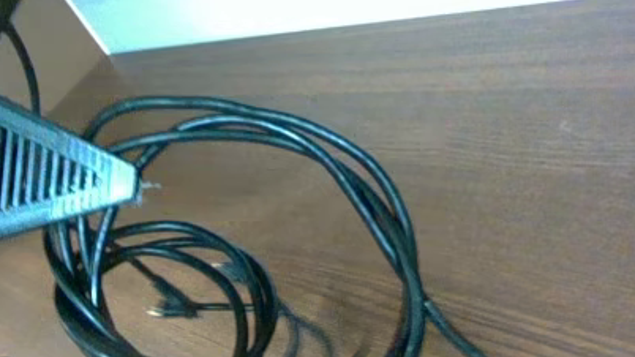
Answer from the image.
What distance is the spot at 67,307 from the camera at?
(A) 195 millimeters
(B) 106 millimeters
(A) 195 millimeters
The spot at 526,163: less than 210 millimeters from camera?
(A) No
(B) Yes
(A) No
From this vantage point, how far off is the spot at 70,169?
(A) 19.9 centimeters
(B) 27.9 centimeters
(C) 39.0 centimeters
(A) 19.9 centimeters
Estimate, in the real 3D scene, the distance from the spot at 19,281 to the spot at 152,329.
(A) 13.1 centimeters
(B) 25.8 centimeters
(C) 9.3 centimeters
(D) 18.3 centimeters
(B) 25.8 centimeters
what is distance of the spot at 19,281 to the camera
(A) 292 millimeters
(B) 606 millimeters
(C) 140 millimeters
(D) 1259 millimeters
(B) 606 millimeters
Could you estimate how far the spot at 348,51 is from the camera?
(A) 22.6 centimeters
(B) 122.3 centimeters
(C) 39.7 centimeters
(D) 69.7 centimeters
(D) 69.7 centimeters
